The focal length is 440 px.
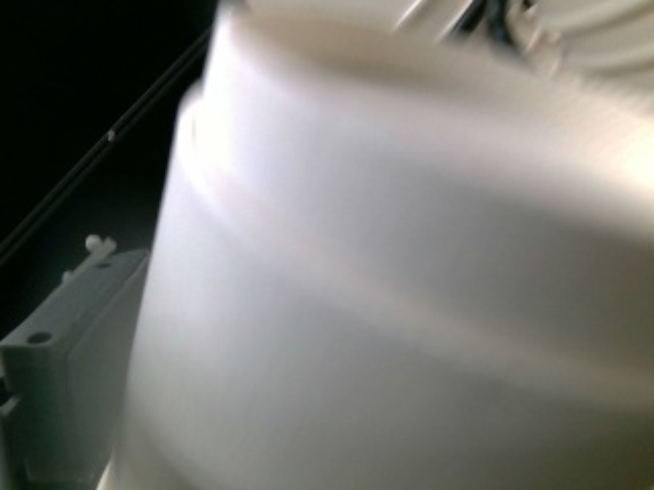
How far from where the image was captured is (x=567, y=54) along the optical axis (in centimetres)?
12.5

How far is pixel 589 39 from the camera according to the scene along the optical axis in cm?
12.3

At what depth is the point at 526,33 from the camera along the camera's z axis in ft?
0.43

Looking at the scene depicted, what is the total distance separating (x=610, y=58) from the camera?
121 mm

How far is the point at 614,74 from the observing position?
0.405ft
